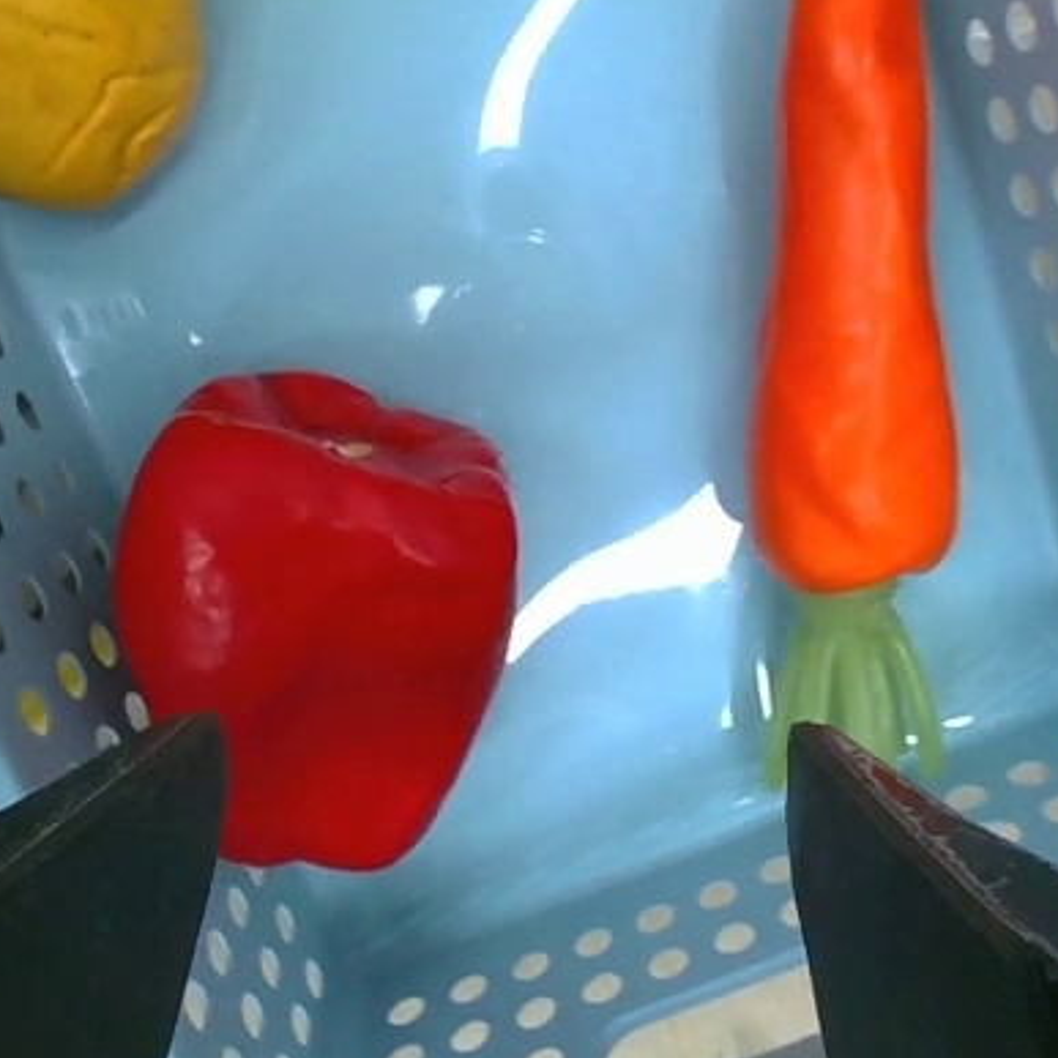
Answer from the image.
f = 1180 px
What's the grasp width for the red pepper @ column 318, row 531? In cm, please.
It measures about 6.4 cm.
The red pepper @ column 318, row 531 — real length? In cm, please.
Maybe 9.2 cm.
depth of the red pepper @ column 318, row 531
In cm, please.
It's roughly 19.0 cm from the lens.
